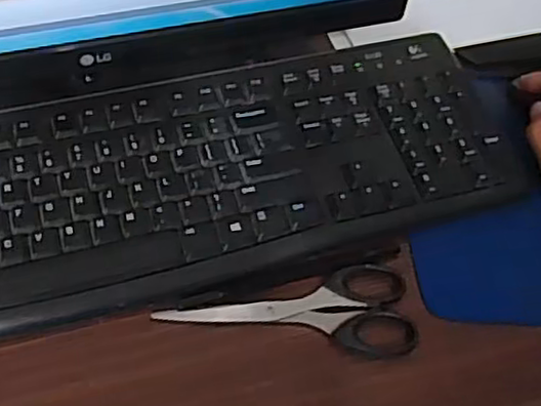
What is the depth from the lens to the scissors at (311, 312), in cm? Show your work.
Edges: (154, 311), (404, 355)
Actual span parallel to the image plane ≈ 15.1 cm
Span in pixels = sqrt((404 - 154)^2 + (355 - 311)^2) = 254 px
Focal length ≈ 680 px
Distance = focal length * actual span / span in pixels = 680 * 15.1 / 254 = 40.4 cm
